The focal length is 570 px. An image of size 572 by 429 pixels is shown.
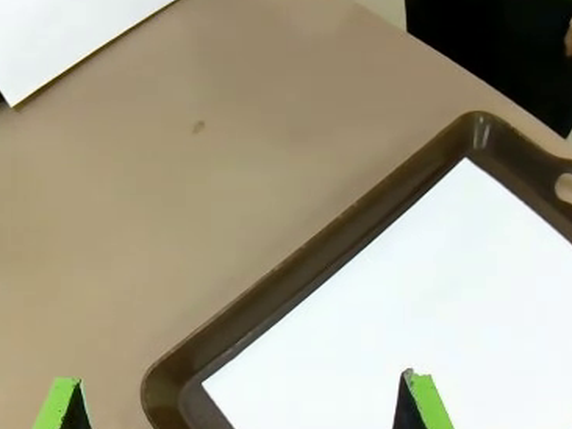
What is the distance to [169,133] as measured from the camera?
577 millimetres

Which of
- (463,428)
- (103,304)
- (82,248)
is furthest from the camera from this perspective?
(82,248)

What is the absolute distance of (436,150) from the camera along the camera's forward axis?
0.48m

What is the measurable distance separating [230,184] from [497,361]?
0.28m

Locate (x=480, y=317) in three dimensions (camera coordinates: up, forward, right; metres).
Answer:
(-0.078, 0.413, 0.150)

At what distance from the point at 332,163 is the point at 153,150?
0.612 feet

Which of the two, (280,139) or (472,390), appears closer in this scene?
(472,390)

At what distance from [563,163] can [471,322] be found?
159 mm

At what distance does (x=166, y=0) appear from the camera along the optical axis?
2.262ft

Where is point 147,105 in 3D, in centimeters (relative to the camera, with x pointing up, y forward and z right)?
(12.2, 60.5, -15.2)

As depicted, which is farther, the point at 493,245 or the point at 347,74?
the point at 347,74

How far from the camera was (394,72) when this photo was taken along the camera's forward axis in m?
0.56

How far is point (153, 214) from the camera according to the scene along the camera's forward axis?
0.53m

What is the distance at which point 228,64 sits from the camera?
612 millimetres

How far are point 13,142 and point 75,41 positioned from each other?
0.505 feet

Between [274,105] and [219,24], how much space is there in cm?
16.2

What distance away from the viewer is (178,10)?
684 mm

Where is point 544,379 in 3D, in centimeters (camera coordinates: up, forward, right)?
(-12.1, 37.7, 19.3)

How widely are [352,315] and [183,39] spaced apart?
0.40m

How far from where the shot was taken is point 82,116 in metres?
0.62

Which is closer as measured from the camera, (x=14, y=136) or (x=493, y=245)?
(x=493, y=245)

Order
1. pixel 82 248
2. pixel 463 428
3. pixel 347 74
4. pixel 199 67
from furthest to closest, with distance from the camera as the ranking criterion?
pixel 199 67 → pixel 347 74 → pixel 82 248 → pixel 463 428

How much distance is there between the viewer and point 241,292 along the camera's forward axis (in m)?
0.47
